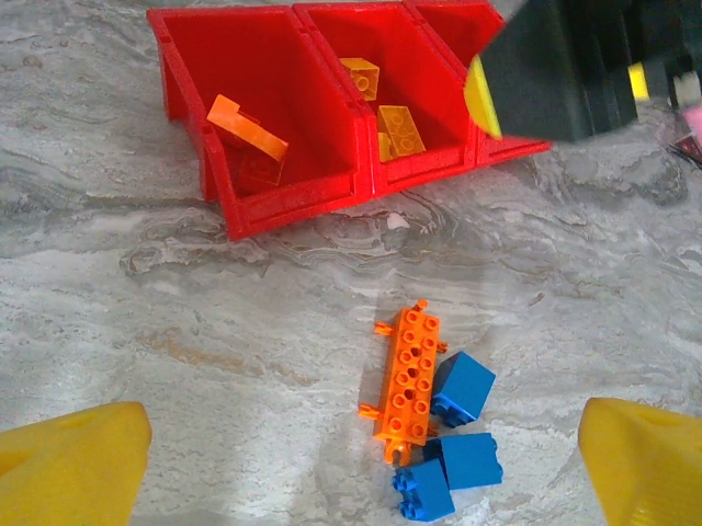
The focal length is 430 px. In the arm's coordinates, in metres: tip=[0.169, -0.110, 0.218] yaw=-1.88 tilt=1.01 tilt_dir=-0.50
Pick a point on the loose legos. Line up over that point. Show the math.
Loose legos: pixel (408, 374)
Spot straight below the gripper: (264, 482)
Error right in the picture ≈ 0.091 m
Error up in the picture ≈ 0.070 m
Picture right, in the arm's axes = (cos(yaw), sin(yaw)) = (cos(-1.88), sin(-1.88)) = (-0.304, -0.953)
Picture up, in the arm's axes = (-sin(yaw), cos(yaw)) = (0.953, -0.304)
Move = error right × picture right + error up × picture up = 0.091 × (-0.304, -0.953) + 0.070 × (0.953, -0.304) = (0.039, -0.108) m
Target = tip + move = (0.169, -0.110) + (0.039, -0.108) = (0.208, -0.218) m
Distance to move = √(0.039² + (-0.108)²) = 0.115 m
Lined up before moving (within 0.02 m)? 0.115 ≥ 0.02, so no
